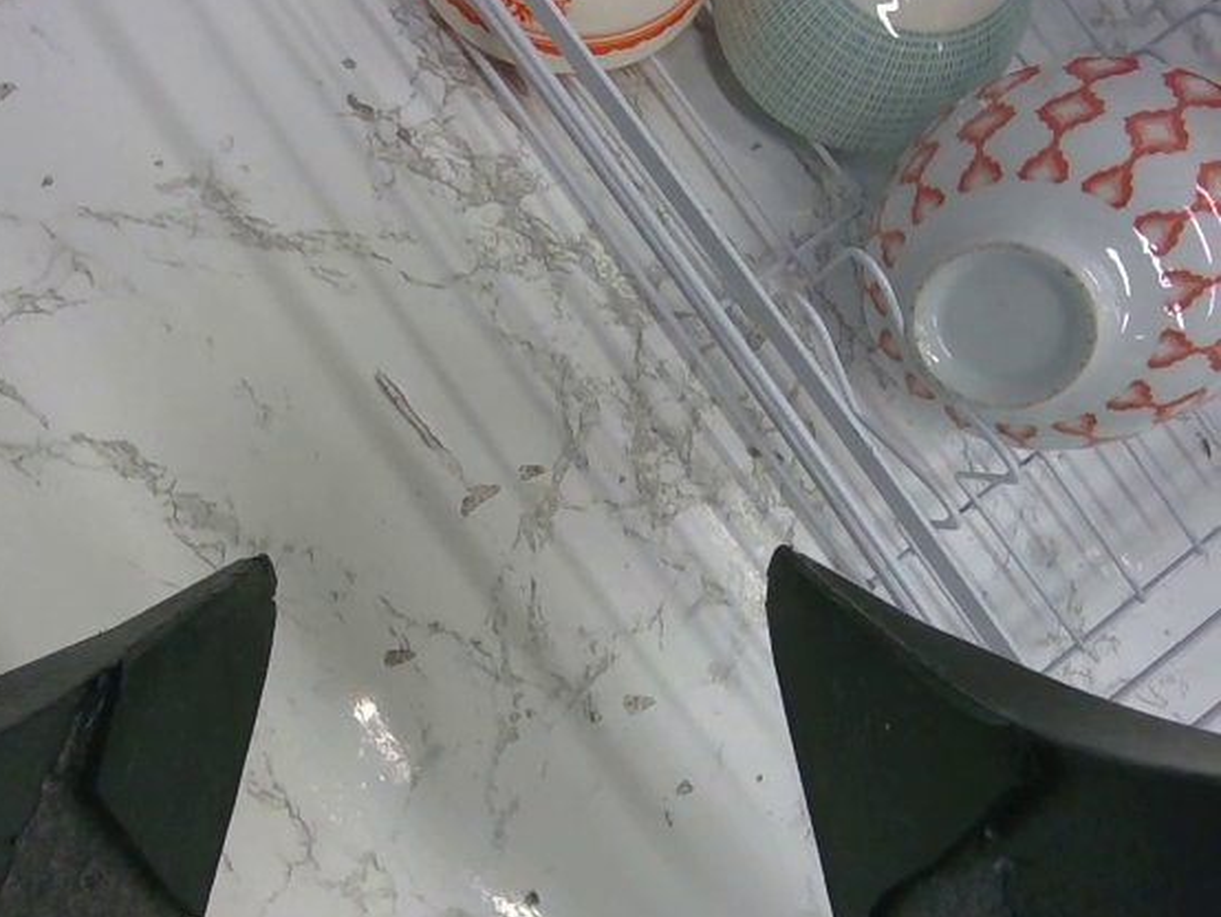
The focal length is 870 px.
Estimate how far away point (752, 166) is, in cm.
33.4
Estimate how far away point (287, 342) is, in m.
0.31
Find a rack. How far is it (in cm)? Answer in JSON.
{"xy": [1067, 558], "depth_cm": 32.5}
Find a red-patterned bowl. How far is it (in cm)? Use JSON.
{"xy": [1047, 239], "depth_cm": 21.6}
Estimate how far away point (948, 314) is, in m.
0.24
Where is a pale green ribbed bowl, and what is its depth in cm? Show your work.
Pixel: (851, 84)
Edges: (717, 32), (1009, 62)
Apparent span = sqrt((1009 - 717)^2 + (62 - 32)^2) = 294 px
Actual span ≈ 9.9 cm
Distance = focal length * actual span / apparent span = 870 * 9.9 / 294 = 29.3 cm
